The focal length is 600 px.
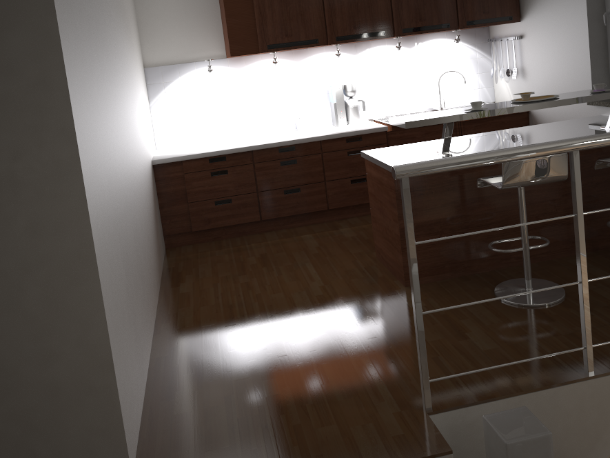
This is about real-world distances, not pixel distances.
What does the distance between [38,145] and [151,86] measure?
360cm

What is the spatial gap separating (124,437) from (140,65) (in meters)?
3.63

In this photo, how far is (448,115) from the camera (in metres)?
3.56

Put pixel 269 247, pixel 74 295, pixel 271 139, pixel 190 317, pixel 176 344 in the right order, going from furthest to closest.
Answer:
1. pixel 271 139
2. pixel 269 247
3. pixel 190 317
4. pixel 176 344
5. pixel 74 295

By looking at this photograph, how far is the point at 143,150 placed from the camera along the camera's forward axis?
447 centimetres

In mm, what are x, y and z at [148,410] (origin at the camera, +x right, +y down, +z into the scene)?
(-723, 823, 2958)

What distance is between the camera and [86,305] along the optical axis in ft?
7.57

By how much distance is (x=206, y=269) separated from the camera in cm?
473

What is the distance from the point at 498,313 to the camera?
3.47 metres

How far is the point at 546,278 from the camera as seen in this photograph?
3.84m

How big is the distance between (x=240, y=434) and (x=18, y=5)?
1909 millimetres

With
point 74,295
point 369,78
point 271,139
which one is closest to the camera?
point 74,295

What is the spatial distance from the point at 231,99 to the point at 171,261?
169 cm

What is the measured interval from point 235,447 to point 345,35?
3.64m

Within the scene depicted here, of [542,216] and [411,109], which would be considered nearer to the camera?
[542,216]

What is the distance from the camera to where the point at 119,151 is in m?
3.21

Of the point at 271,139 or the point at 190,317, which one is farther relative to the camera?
the point at 271,139

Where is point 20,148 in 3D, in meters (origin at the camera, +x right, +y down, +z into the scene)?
(-1.01, -0.28, 2.11)

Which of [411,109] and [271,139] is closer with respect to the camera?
[271,139]

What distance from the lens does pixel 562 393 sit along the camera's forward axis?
9.17ft

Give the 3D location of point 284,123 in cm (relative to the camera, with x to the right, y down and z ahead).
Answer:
(-20, -100, 571)

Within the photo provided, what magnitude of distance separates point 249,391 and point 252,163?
263 cm

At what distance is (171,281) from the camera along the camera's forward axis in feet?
15.0
